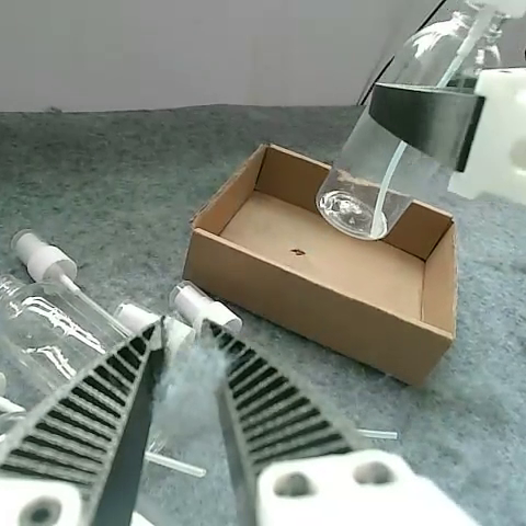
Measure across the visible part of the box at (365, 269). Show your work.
Real size ≈ 15.7 cm
Endpoints: (211, 200), (456, 311)
Size in pixels = √((456 − 211)² + (311 − 200)²) = 269 px
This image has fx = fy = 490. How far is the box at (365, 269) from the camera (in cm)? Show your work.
Distance = focal length × real size ÷ size in pixels = 490 × 15.7 ÷ 269 = 28.6 cm
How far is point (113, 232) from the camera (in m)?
0.335
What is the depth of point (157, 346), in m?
0.119
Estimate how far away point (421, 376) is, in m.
0.273
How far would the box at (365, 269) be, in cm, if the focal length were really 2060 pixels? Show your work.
Distance = focal length × real size ÷ size in pixels = 2060 × 15.7 ÷ 269 = 120.2 cm
